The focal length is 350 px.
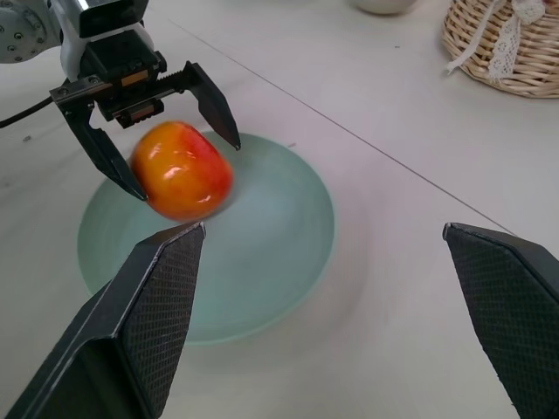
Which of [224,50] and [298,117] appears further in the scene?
[224,50]

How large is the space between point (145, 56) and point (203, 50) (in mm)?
285

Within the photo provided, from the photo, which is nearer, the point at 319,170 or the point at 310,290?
the point at 310,290

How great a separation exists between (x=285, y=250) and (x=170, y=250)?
0.198 m

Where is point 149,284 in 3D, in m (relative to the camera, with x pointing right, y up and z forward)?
(-0.024, -0.015, 0.067)

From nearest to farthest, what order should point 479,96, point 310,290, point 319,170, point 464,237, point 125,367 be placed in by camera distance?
point 125,367
point 464,237
point 310,290
point 319,170
point 479,96

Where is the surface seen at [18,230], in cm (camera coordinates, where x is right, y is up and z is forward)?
(-21.5, -1.8, 28.6)

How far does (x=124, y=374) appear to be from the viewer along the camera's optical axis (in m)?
0.060

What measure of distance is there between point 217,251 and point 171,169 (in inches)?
2.93

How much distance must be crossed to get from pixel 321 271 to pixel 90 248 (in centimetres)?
16.9

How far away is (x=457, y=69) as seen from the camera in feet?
1.551

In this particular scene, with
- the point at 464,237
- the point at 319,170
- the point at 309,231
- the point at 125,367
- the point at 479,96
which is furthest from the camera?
the point at 479,96

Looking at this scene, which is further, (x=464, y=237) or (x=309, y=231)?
(x=309, y=231)

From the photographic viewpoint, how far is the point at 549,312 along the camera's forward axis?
0.206 feet

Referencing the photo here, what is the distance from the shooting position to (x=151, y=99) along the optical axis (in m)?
0.260

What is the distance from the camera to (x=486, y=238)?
83mm

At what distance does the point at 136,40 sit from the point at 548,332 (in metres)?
0.255

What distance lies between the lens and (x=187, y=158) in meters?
0.244

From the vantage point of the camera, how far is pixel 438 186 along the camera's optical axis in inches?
13.31

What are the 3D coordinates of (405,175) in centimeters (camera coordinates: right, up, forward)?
(13.2, 3.4, 34.6)

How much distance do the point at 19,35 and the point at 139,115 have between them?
10.0cm

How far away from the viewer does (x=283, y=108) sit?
40.4 cm

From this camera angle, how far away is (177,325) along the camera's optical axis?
80 millimetres
